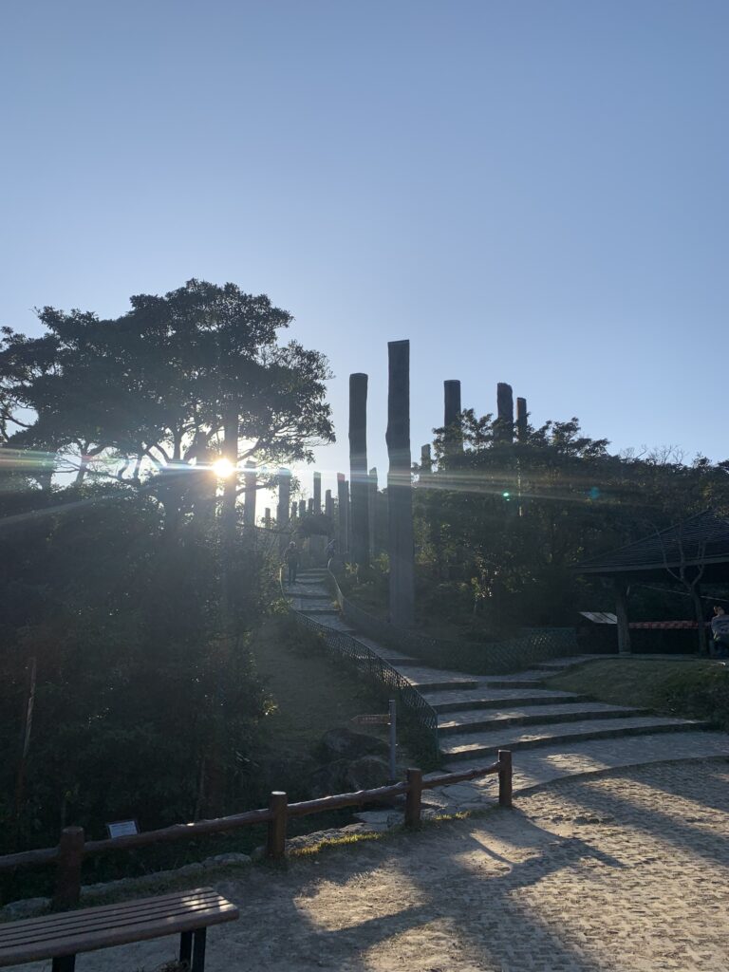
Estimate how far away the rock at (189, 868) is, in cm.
720.3
